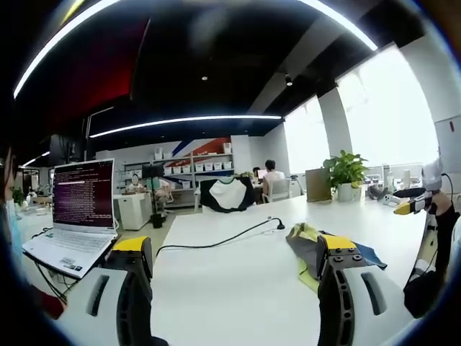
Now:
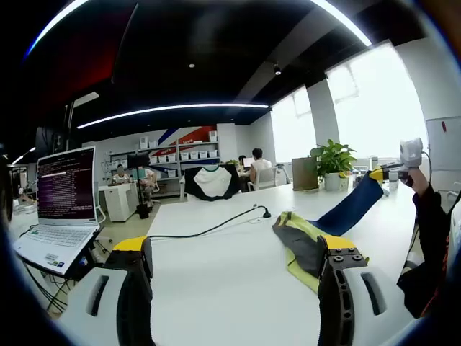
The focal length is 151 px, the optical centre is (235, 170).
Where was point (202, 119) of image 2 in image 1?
[216, 131]
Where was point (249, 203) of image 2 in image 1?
[264, 215]
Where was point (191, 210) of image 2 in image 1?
[206, 222]
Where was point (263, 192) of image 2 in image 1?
[277, 203]
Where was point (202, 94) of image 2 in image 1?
[215, 106]
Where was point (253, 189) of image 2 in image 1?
[267, 201]
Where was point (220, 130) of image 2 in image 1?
[234, 141]
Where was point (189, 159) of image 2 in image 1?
[203, 171]
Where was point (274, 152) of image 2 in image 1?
[288, 163]
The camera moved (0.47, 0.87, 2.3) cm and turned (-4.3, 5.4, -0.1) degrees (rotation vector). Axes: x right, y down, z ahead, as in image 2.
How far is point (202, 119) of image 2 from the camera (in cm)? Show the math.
Same point in image 1: (216, 131)
Lens distortion: small
Without the rotation = (216, 131) rotated by (4.3, -5.4, 0.1) degrees = (201, 118)
Disparity in x = 201 - 202 = -1 px, too small to triangulate
Estimated depth ≈ 523.1 cm
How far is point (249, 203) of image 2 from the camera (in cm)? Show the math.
Same point in image 1: (264, 215)
Lens distortion: small
Without the rotation = (264, 215) rotated by (4.3, -5.4, 0.1) degrees = (249, 202)
Disparity in y = 202 - 203 = -1 px, too small to triangulate
Estimated depth ≈ 92.2 cm
